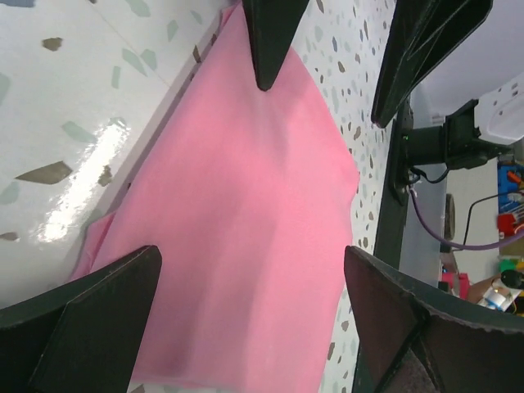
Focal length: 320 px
The distance from the fingertips to the pink cloth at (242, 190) is 52 mm.
